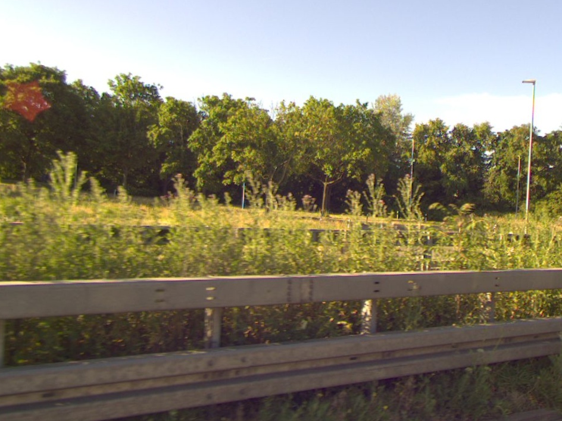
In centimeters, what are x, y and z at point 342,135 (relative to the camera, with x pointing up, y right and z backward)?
(899, 765, -7297)

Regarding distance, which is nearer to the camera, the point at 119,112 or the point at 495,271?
the point at 495,271

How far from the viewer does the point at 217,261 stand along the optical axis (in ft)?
14.4

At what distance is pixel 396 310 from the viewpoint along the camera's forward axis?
4.89 metres

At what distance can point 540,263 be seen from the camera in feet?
20.8

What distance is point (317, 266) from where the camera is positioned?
4.83 meters

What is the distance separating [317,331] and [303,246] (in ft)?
2.30

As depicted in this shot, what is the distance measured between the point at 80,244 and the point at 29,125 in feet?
213

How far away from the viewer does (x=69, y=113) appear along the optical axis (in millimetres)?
63976

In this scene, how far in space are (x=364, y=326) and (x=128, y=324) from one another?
1.81 meters

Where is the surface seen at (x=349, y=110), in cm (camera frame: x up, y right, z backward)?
(1154, 835, -7092)

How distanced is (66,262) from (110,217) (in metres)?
0.73

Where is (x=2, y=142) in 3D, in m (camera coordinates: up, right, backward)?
(6.86, -29.19, -63.55)

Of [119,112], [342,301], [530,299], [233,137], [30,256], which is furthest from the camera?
[119,112]

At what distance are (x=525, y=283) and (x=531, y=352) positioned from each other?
74cm

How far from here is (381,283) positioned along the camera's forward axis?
4.41 meters

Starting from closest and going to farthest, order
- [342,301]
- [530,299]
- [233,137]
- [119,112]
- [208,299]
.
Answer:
1. [208,299]
2. [342,301]
3. [530,299]
4. [233,137]
5. [119,112]

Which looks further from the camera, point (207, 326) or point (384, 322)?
point (384, 322)

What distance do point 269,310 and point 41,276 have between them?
1.52 m

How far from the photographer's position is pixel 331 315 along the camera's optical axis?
4501 mm

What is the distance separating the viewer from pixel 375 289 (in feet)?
14.5

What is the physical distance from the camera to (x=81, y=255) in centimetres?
414

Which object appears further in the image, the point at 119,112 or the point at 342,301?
the point at 119,112
